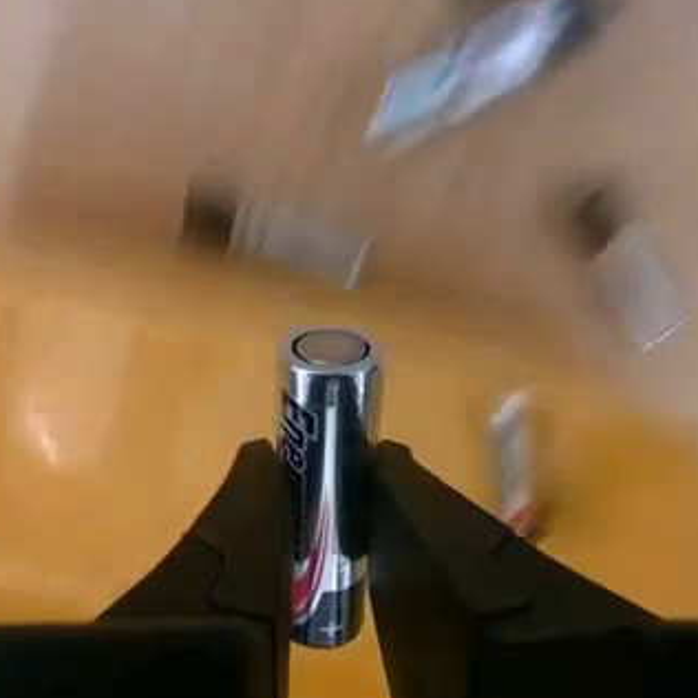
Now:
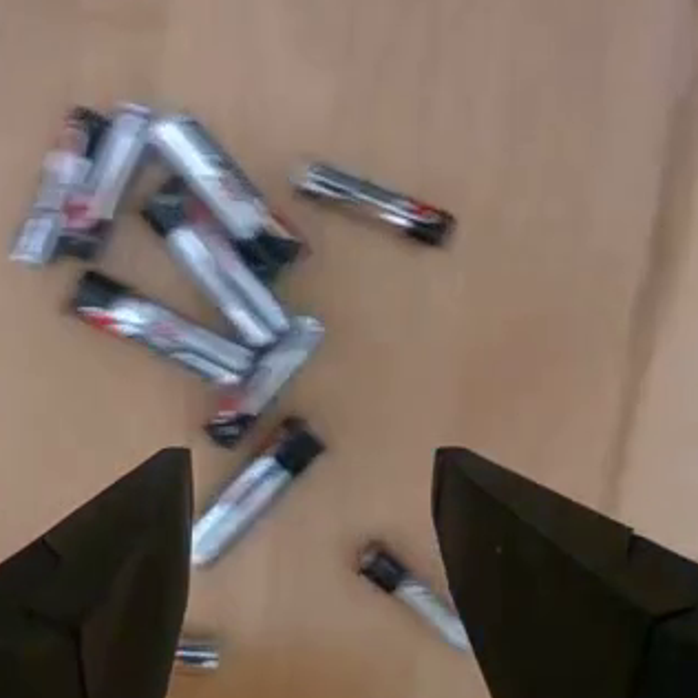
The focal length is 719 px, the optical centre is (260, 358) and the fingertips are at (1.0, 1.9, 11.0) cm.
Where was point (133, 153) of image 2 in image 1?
out of view
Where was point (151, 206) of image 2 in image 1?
out of view
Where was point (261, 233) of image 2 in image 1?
out of view
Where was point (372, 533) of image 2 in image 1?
[587, 179]
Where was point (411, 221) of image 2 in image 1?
out of view
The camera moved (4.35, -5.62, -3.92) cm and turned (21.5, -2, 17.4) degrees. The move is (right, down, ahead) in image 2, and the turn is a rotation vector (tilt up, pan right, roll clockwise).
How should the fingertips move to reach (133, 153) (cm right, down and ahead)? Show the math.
In image 1: out of view, so can't triangulate
Depth by eye ≈ 18.4 cm
Right of the camera = (x - centre x) * depth / focal length = (133 - 260) * 18.4 / 719 = -3.3 cm
Down from the camera = (y - centre y) * depth / focal length = (153 - 358) * 18.4 / 719 = -5.2 cm
From the fingertips = (right, down, depth) - fingertips = (-3.3, -5.2, 18.4) - (1.0, 1.9, 11.0) = (-4.3, -7.1, 7.4) cm
Is that point where the fingertips would close? no
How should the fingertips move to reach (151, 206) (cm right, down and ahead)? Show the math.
In image 1: out of view, so can't triangulate
Depth by eye ≈ 18.4 cm
Right of the camera = (x - centre x) * depth / focal length = (151 - 260) * 18.4 / 719 = -2.8 cm
Down from the camera = (y - centre y) * depth / focal length = (206 - 358) * 18.4 / 719 = -3.9 cm
From the fingertips = (right, down, depth) - fingertips = (-2.8, -3.9, 18.4) - (1.0, 1.9, 11.0) = (-3.8, -5.8, 7.4) cm
Is that point where the fingertips would close? no
